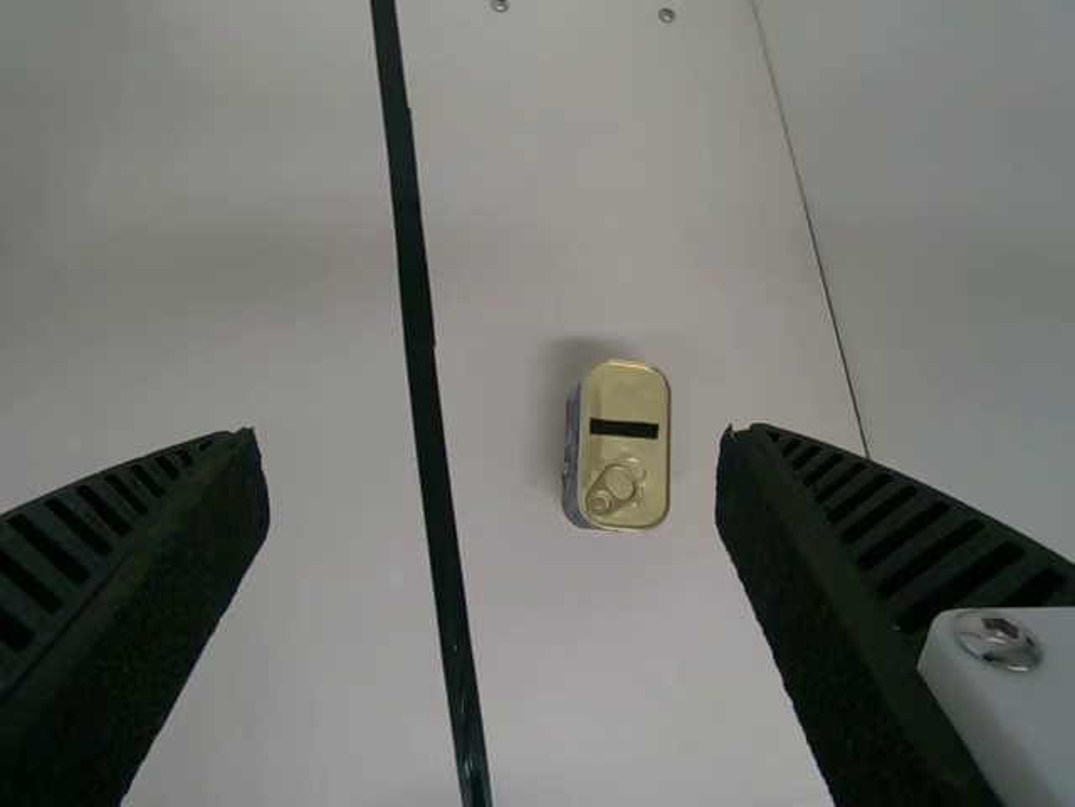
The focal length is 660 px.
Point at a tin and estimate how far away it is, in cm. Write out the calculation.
Position in the image: (617, 441)
Endpoints: (615, 360), (615, 530)
Span in pixels = 530 - 360 = 170 px
True span ≈ 10.1 cm
Distance from the camera = focal length · true span / span in pixels = 660 · 10.1 / 170 = 39.2 cm
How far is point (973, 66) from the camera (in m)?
0.381
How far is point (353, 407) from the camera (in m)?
0.405
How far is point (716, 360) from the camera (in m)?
0.471
